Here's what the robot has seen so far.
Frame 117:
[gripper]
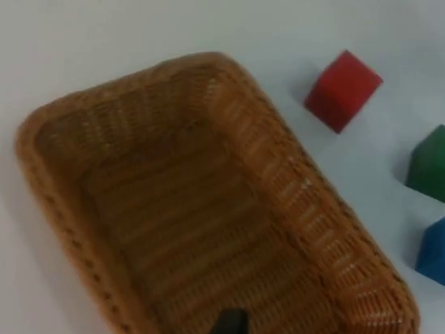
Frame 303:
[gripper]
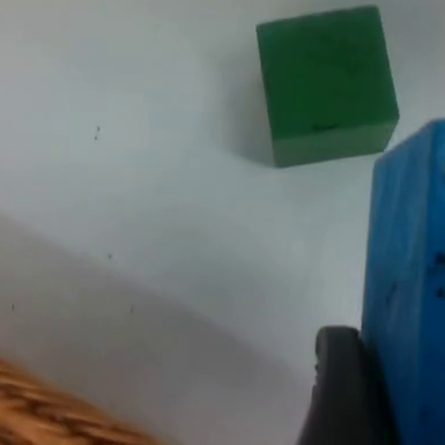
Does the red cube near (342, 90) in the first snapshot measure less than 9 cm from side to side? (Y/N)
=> Y
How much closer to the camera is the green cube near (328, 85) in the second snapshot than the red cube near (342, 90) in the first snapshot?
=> 21.0 cm
